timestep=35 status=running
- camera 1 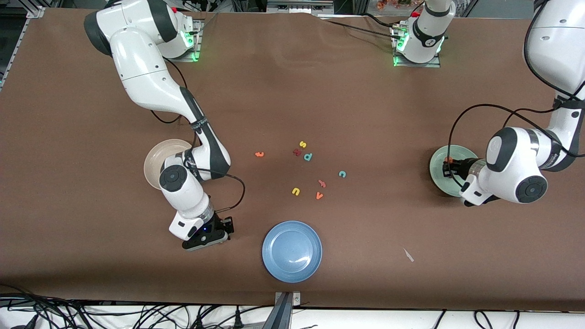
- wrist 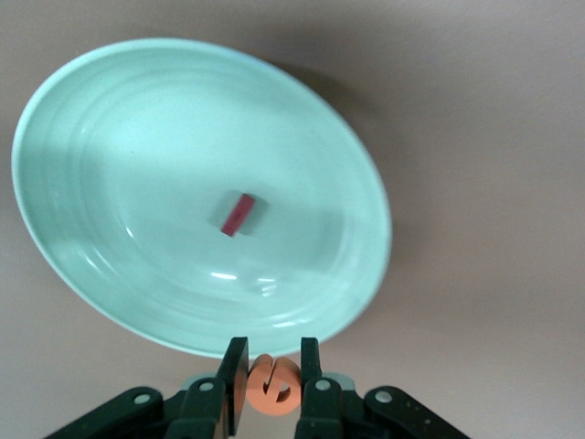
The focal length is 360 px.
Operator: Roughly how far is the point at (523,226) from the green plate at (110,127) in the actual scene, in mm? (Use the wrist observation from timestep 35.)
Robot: Around 226 millimetres.
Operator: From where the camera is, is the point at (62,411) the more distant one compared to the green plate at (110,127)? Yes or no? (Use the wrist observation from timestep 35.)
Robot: Yes.
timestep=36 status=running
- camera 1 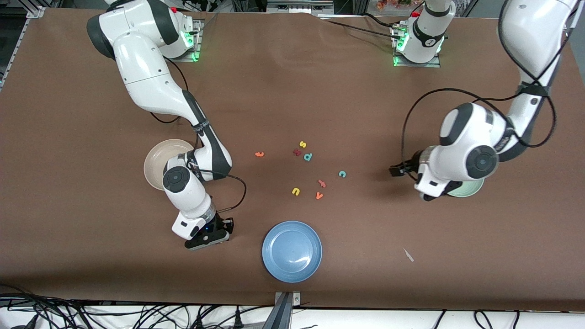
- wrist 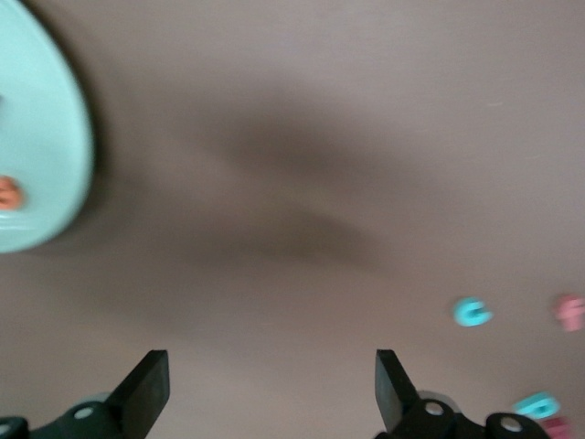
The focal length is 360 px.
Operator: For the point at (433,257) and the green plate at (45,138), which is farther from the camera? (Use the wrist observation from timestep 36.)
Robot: The point at (433,257).
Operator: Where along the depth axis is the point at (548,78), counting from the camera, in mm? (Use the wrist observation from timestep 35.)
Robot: Around 154 millimetres.
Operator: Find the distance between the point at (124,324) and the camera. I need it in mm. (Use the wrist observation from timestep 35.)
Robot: Around 230 millimetres.
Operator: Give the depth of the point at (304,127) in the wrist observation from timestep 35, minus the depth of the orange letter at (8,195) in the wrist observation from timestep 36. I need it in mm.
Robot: -90 millimetres.
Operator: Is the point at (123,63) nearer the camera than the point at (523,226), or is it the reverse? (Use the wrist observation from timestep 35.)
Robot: The point at (123,63).
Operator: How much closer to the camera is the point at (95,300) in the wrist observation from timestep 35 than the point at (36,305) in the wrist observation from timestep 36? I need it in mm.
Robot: 94 millimetres.
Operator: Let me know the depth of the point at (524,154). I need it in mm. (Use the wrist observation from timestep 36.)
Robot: Around 247 millimetres.
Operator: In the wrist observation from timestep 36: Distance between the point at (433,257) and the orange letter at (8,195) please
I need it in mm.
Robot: Around 325 millimetres.
